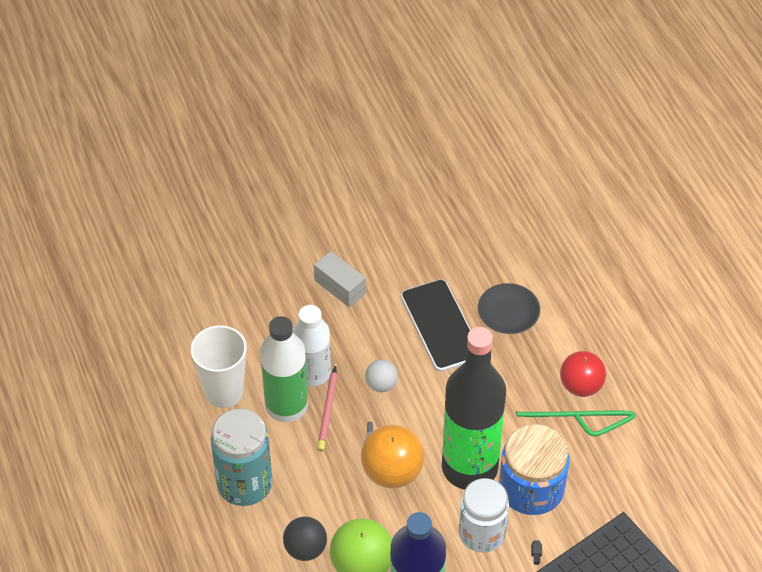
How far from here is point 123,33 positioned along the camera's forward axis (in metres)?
2.88

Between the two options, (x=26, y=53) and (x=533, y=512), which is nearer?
(x=533, y=512)

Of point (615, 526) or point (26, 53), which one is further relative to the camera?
point (26, 53)

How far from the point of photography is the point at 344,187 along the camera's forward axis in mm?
2695

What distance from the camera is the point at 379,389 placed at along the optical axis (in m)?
2.45

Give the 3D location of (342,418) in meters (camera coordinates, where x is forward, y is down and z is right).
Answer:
(2.452, 0.181, -0.052)

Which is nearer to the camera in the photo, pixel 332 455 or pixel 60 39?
pixel 332 455

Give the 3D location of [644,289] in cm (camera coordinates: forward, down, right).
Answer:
(258.2, 0.5, 37.9)

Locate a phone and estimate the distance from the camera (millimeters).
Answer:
[438,323], 2536 millimeters

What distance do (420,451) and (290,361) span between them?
20.6 cm

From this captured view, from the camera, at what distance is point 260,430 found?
7.488ft

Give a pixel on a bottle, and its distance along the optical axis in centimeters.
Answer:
(418, 547), 214.2 centimeters

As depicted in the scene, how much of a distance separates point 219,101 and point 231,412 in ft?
2.21

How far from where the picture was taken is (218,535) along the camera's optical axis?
7.694ft

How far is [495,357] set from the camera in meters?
2.51

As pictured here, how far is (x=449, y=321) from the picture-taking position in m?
2.54

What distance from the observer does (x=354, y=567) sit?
2.25 m

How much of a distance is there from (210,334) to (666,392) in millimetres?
631

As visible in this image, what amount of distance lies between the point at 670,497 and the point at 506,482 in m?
0.23
